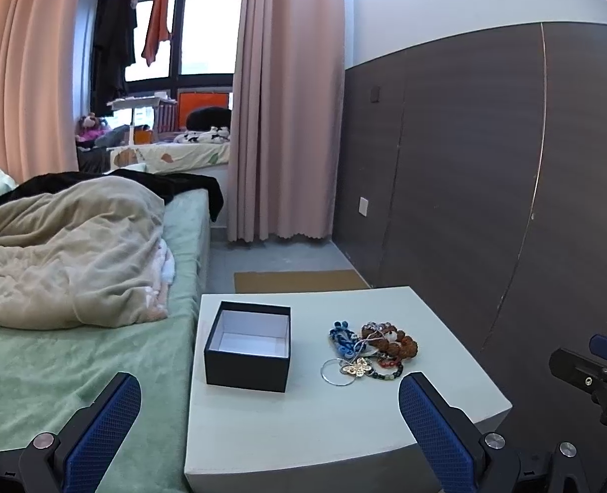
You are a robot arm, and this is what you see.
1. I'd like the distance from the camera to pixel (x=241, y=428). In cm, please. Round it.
The camera is 30 cm from pixel (x=241, y=428).
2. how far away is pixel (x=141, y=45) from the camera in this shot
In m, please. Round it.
Its depth is about 1.92 m.
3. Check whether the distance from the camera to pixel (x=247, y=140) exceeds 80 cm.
yes
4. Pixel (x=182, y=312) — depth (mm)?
Its depth is about 512 mm.
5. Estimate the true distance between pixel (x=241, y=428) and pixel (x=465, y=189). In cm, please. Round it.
Estimated: 95 cm.
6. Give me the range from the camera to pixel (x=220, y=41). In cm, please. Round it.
The depth is 229 cm.
